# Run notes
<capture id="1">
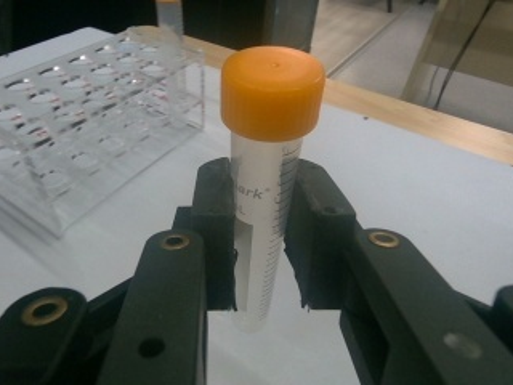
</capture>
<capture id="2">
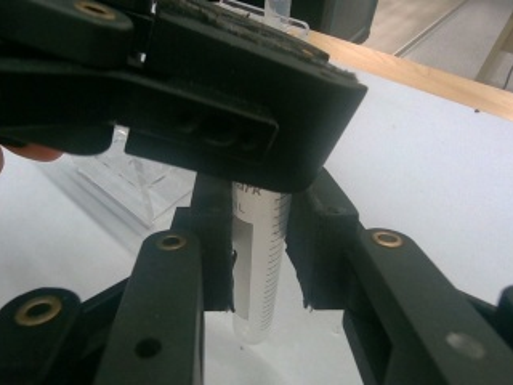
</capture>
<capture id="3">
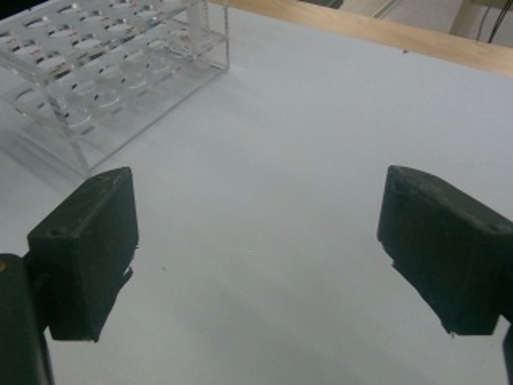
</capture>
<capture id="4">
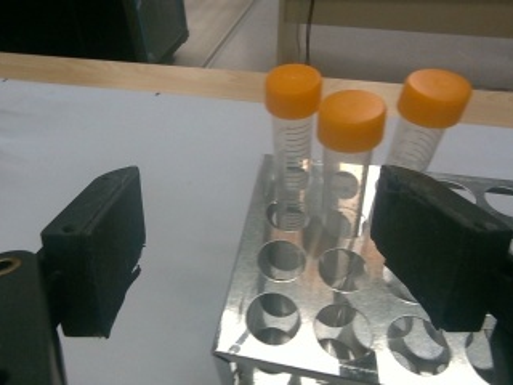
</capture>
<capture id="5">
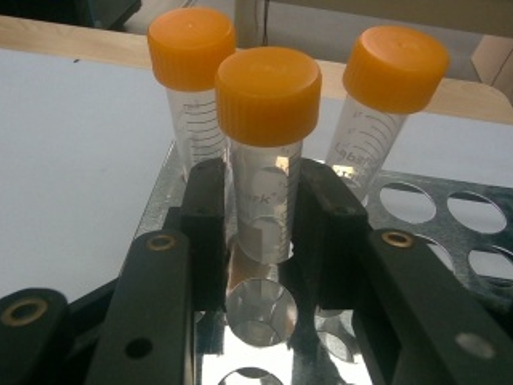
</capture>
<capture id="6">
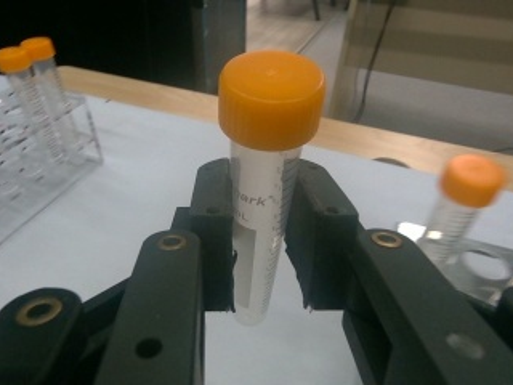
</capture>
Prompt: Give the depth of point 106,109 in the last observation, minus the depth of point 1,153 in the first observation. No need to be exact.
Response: 0.20 metres

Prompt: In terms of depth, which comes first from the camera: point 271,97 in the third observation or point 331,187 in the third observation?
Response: point 331,187 in the third observation

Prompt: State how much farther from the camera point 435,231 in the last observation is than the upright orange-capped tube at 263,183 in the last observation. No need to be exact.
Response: 0.09 metres

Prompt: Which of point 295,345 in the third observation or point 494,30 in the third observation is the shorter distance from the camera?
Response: point 295,345 in the third observation

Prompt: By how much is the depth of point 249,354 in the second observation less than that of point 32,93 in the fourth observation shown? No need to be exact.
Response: 0.21 metres

